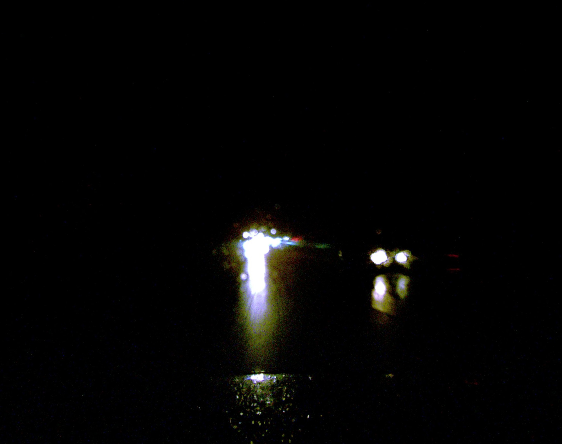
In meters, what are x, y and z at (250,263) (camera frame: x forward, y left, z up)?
(17.35, 2.11, -2.87)

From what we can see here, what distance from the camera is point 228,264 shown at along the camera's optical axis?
16676 mm

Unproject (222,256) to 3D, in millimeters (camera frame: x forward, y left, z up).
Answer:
(22443, 5164, -3045)

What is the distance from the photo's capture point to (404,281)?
9906 millimetres

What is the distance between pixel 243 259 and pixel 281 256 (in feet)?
12.4

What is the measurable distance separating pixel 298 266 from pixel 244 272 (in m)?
3.46

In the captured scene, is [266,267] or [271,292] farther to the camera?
[266,267]

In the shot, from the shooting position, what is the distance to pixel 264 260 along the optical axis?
19.5 meters

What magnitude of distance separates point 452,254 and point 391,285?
10.6 meters

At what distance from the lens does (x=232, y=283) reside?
10184mm

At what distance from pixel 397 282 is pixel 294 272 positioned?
15.9ft

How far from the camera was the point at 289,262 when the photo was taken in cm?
1800

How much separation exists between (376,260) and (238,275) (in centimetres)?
717

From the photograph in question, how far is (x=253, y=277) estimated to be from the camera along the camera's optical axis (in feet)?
37.4

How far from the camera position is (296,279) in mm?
10435

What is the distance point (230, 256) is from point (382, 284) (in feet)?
52.5

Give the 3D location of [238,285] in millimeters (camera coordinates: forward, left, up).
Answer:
(9562, 1596, -2405)

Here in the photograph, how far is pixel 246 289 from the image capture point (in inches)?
344

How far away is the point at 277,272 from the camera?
41.7ft
